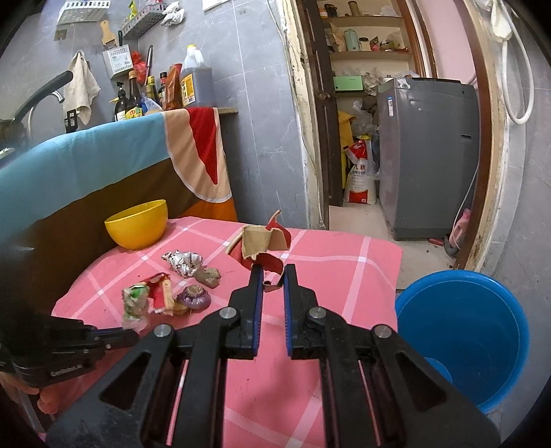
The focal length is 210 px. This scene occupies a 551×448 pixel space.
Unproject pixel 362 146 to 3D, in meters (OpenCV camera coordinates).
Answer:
(0.658, -0.527, 1.369)

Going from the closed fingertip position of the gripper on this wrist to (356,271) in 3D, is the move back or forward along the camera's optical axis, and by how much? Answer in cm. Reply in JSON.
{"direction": "forward", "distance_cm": 8.8}

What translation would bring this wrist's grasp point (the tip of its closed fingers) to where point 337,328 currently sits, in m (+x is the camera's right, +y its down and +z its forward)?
(0.023, 0.003, -0.062)

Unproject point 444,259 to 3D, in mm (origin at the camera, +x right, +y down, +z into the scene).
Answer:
(885, 206, 803)

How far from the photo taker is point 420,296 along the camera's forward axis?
274mm

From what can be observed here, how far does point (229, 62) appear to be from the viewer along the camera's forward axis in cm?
57.7

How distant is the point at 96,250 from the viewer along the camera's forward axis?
319 mm

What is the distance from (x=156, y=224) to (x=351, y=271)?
0.328 metres

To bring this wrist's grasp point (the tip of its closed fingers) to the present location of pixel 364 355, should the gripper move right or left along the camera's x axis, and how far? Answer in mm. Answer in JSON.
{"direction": "right", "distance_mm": 34}

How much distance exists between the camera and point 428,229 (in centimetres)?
92.1

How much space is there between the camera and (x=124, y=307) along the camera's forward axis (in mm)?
161

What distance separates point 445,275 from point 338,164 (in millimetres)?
1249

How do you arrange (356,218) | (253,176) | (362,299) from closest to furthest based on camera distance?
(362,299) → (253,176) → (356,218)

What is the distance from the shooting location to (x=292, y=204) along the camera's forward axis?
756 mm

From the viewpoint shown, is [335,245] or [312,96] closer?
[335,245]

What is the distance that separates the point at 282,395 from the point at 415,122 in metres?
1.051

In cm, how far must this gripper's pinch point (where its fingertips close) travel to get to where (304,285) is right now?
10.9

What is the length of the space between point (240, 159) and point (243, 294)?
703 millimetres

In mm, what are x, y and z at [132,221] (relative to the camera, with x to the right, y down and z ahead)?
(-236, 4, 302)

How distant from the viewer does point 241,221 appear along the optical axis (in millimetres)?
866

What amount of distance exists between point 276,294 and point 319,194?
560 millimetres

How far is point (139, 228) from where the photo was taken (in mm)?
315

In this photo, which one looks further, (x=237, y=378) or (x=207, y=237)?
(x=207, y=237)

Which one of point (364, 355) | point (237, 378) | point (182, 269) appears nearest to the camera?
point (364, 355)

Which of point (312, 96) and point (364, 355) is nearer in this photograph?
point (364, 355)

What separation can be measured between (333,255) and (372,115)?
1.441m

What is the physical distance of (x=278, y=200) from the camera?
2.513 ft
